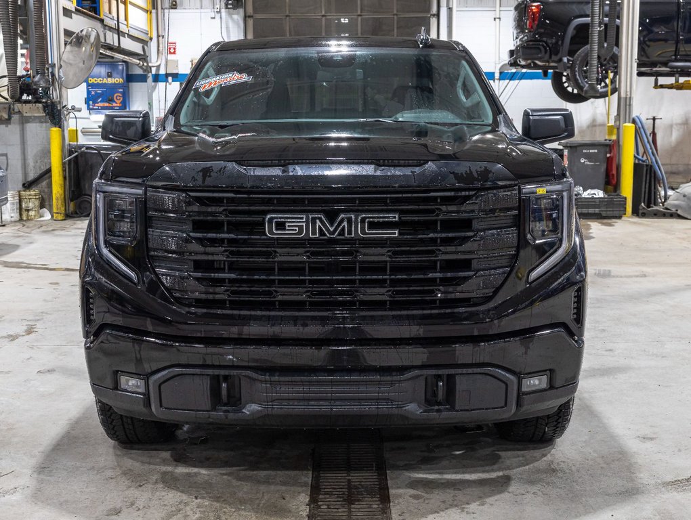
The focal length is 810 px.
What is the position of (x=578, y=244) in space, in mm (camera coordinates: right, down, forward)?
(753, -49, 2621)

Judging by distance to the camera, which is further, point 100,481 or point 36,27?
point 36,27

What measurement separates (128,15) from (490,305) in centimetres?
1491

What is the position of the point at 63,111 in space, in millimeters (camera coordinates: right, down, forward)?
(-3870, -2039, 11148)

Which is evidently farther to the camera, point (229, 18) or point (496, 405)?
point (229, 18)

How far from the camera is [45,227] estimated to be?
33.3ft

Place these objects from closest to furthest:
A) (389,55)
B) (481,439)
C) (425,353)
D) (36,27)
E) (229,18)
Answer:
(425,353) < (481,439) < (389,55) < (36,27) < (229,18)

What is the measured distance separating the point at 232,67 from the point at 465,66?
3.49 ft

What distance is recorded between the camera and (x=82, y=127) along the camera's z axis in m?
18.4

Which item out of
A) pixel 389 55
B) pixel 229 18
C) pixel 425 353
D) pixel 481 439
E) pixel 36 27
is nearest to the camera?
pixel 425 353

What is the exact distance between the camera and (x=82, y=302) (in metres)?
2.59

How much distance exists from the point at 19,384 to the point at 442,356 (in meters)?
2.33

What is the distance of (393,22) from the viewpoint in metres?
18.4

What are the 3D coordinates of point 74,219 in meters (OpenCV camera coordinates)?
(-3.70, -0.56, 11.12)

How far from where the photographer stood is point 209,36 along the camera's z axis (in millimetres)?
18266

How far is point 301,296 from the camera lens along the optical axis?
2455 mm

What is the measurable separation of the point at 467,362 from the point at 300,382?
0.50 m

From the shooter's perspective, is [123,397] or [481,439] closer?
[123,397]

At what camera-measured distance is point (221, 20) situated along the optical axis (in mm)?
18172

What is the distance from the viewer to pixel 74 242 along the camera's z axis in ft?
29.1

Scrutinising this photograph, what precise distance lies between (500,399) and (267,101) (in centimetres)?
169

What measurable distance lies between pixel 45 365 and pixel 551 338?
2.75m

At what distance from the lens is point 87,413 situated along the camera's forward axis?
11.3ft
